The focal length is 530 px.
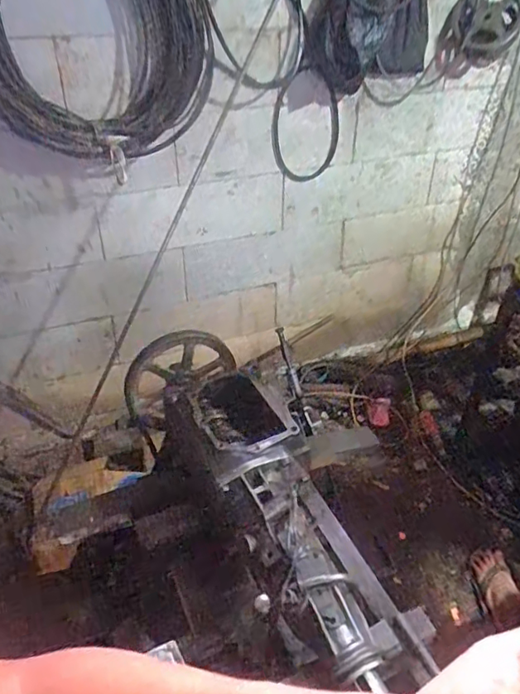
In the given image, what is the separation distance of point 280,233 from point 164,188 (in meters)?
0.437

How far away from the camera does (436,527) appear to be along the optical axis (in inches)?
63.86

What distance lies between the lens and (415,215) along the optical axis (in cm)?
184.0

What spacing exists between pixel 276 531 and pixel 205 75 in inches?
39.62

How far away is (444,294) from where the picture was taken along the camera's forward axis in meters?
2.109

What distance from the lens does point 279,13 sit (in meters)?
1.258

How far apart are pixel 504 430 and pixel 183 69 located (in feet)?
4.659

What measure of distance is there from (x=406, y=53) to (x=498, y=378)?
1.102 meters

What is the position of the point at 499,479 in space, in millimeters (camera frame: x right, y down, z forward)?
(724, 402, 1605)

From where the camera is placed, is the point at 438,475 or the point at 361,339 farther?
the point at 361,339

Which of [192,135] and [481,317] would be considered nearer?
[192,135]

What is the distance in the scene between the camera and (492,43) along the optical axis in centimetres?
161.1

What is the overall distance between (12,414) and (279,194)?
1.188m

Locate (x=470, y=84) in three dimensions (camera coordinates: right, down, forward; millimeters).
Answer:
(667, -832, 1682)

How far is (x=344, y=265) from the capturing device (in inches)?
73.35

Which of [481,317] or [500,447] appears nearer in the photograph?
[500,447]

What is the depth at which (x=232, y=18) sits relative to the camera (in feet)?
4.085

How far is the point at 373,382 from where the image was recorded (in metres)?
2.044

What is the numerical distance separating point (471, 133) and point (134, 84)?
1185mm

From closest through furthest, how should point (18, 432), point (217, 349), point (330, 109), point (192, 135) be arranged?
point (217, 349), point (192, 135), point (330, 109), point (18, 432)

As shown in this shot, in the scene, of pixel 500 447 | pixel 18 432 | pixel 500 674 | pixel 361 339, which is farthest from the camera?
pixel 361 339

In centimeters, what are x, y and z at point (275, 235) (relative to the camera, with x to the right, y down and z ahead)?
(4.9, -35.9, 171.2)

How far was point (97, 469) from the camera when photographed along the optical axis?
1708mm
